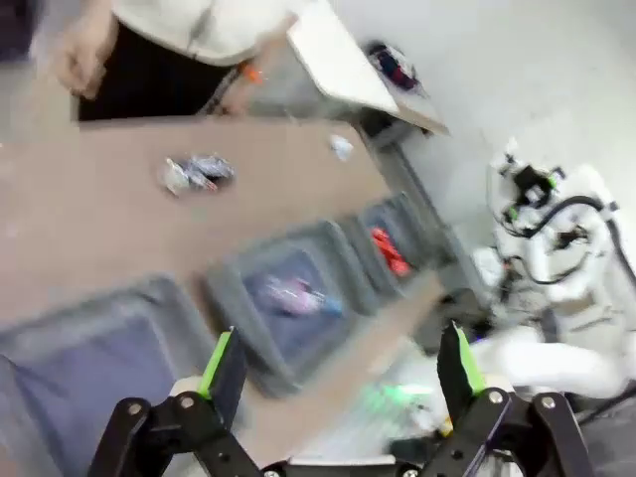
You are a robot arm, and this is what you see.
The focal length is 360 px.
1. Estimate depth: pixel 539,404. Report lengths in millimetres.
84 millimetres.
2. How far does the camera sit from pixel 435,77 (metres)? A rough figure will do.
3.30 metres.
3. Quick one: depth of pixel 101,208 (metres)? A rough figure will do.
0.45 metres.
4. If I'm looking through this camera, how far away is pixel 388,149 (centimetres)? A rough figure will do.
367 centimetres.
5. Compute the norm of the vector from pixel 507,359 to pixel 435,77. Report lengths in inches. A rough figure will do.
132 inches.
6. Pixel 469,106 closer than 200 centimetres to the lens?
No.
